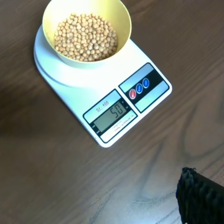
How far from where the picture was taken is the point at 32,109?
0.31m

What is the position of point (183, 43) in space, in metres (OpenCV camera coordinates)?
(0.126, -0.124, 0.384)

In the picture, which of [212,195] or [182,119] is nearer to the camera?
[212,195]

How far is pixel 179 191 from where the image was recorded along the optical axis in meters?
0.10

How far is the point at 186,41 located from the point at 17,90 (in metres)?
0.31

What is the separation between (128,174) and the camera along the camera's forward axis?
0.31 m

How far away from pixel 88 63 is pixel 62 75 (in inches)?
2.35

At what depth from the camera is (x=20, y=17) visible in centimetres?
34.3

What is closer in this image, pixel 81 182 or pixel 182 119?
pixel 81 182

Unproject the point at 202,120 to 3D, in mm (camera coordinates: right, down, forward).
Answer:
(145, 14, 350)

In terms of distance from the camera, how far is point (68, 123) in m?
0.31

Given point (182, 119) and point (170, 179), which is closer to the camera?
point (170, 179)

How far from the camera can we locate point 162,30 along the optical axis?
0.38 m

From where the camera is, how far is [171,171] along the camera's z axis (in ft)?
1.05

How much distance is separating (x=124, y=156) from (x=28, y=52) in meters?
0.23

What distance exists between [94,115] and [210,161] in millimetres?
195

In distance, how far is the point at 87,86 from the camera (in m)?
0.31
